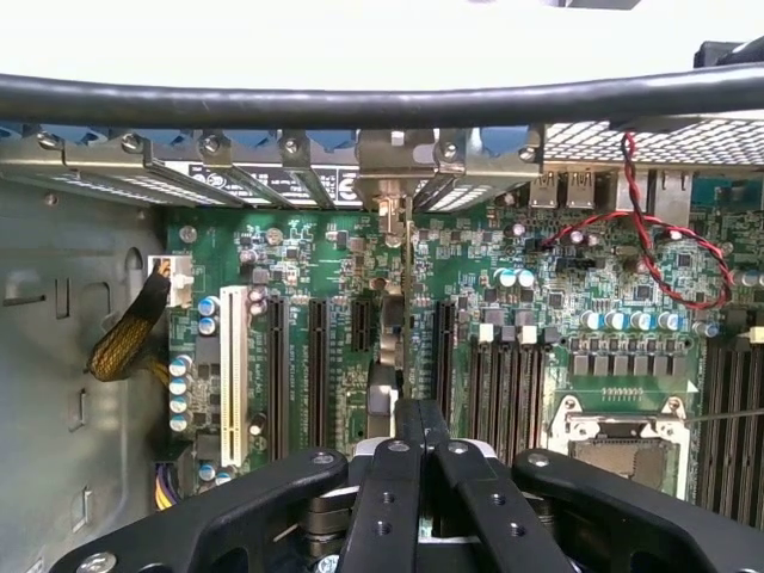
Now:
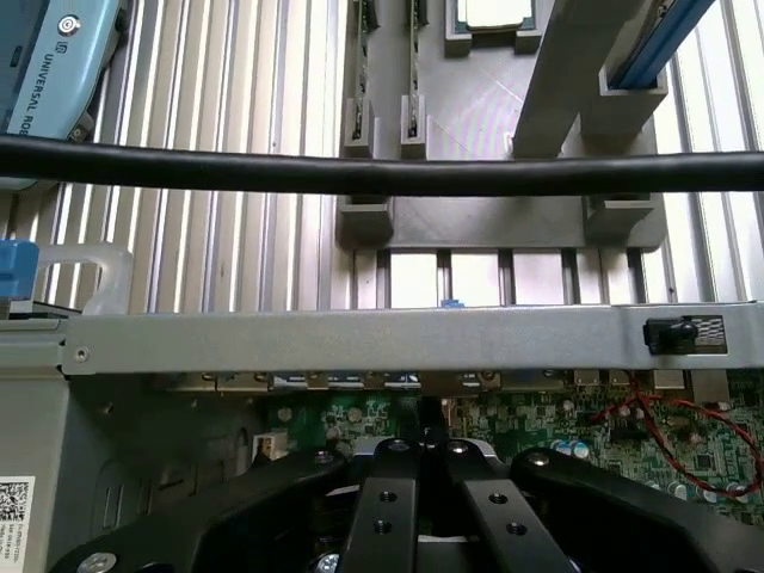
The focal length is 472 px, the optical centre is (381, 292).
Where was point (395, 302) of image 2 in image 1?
hidden
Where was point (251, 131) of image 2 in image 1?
out of view
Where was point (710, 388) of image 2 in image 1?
[671, 213]
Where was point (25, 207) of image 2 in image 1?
out of view
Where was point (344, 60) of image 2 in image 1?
out of view
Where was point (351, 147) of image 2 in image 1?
out of view
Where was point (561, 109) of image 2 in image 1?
out of view
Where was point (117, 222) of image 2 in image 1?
out of view
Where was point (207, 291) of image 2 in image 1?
hidden
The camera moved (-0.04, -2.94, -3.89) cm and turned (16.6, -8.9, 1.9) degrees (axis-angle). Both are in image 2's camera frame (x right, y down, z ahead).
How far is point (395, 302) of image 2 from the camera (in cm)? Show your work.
Match in image 1: hidden, so can't triangulate
Depth by eye ≈ 30.2 cm
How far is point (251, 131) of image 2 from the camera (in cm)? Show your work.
Match in image 1: out of view, so can't triangulate
Depth by eye ≈ 34.1 cm
